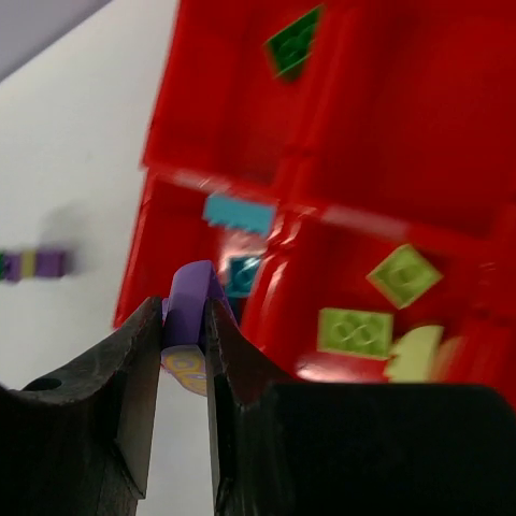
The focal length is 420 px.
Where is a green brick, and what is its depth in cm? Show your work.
Pixel: (348, 332)
Opposite edges: (319, 330), (392, 337)
Size in the image = sqrt((392 - 319)**2 + (337 - 330)**2) = 73 px
Actual size ~ 4.9 cm
Depth = focal length * actual size / size in the image = 420 * 4.9 / 73 = 28.2 cm
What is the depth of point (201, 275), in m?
0.149
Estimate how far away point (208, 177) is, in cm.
28.3
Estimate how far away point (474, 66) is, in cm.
27.1
